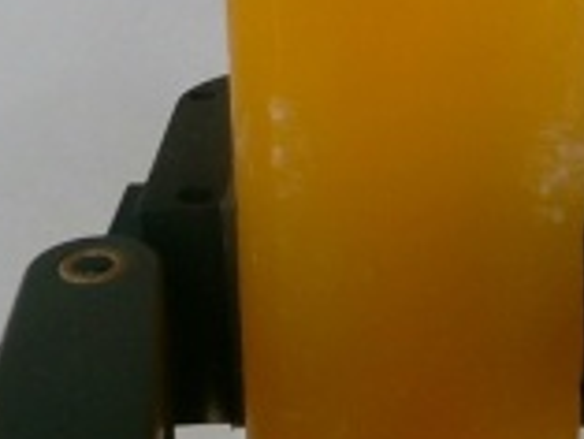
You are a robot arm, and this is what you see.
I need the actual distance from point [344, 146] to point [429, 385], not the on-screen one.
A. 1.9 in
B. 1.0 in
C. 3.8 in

B

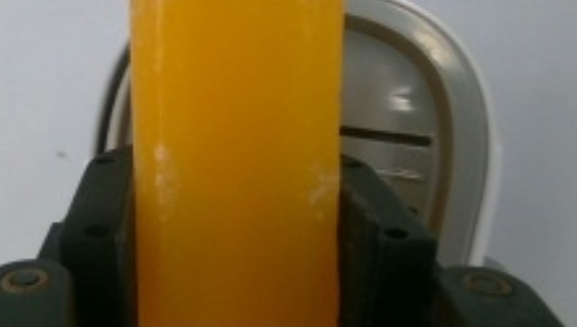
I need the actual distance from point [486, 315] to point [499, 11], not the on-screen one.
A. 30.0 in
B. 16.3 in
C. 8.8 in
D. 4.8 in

D

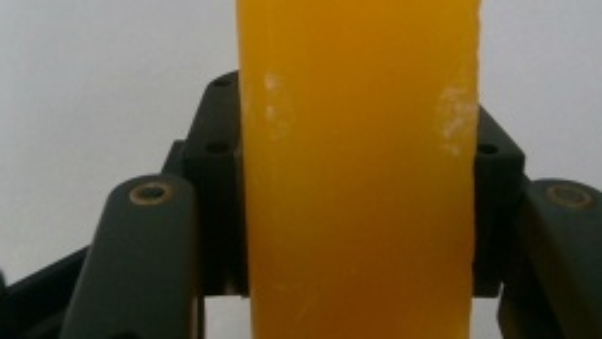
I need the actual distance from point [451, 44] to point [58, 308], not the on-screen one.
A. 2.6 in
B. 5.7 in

A

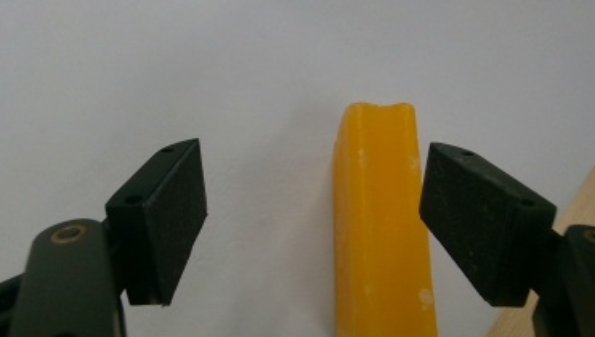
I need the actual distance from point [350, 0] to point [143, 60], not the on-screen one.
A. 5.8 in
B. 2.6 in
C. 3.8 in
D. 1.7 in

A

